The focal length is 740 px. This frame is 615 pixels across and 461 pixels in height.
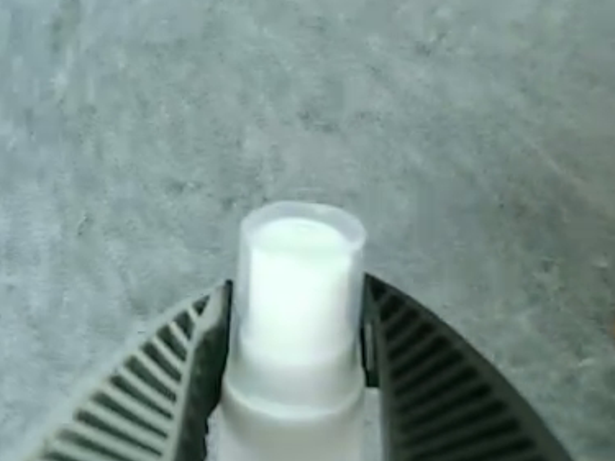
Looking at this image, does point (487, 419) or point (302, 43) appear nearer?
point (487, 419)

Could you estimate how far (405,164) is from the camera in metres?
0.277

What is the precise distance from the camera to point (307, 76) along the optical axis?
0.280 meters

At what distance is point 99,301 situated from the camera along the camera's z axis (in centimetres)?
27.7

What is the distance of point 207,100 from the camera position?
0.920 feet

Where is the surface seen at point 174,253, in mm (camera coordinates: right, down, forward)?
(-49, 8, 276)

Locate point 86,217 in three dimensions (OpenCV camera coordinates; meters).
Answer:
(-0.082, -0.005, 0.278)

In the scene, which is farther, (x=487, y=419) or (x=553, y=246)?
(x=553, y=246)

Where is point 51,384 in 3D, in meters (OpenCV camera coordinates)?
(-0.094, 0.057, 0.278)

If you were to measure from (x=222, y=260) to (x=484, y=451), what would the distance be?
19.3 centimetres

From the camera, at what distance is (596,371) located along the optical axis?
0.895 ft

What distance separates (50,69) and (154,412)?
0.708 ft

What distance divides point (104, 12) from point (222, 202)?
85mm

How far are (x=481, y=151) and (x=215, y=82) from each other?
10.4cm

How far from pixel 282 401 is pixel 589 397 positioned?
188 mm

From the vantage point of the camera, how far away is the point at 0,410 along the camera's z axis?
0.278 m

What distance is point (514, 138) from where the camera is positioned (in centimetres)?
27.7

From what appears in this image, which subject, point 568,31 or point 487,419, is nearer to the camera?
point 487,419

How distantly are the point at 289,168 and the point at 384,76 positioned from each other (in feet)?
0.165

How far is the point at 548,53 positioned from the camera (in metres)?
0.278

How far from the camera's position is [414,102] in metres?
0.278
